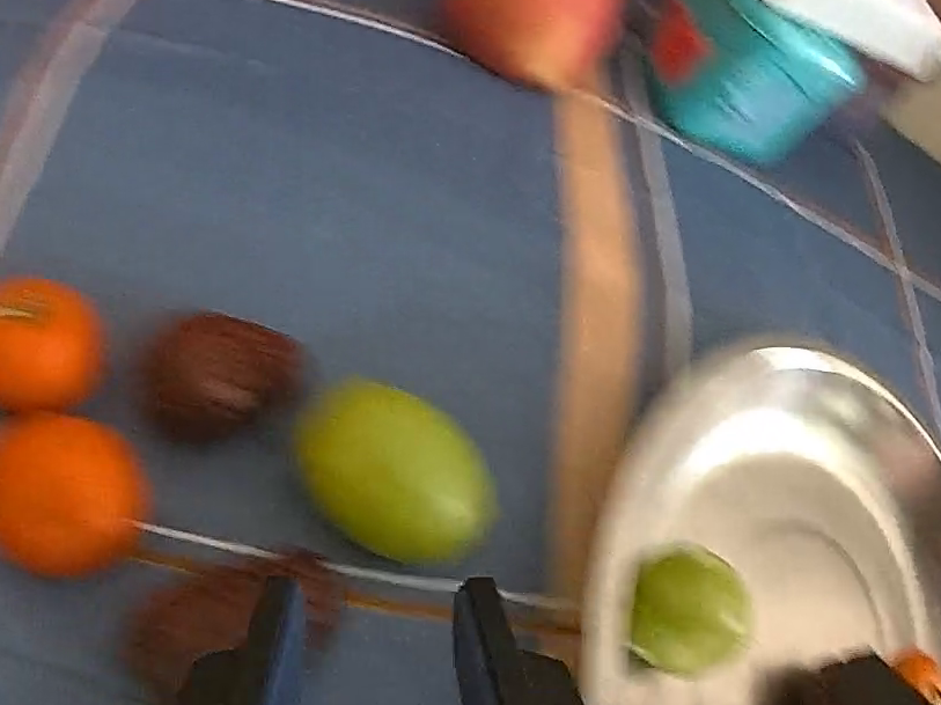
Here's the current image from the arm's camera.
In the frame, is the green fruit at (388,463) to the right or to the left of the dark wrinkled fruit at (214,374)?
Right.
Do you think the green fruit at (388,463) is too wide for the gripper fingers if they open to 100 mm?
No.
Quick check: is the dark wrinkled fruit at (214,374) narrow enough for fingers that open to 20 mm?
No.
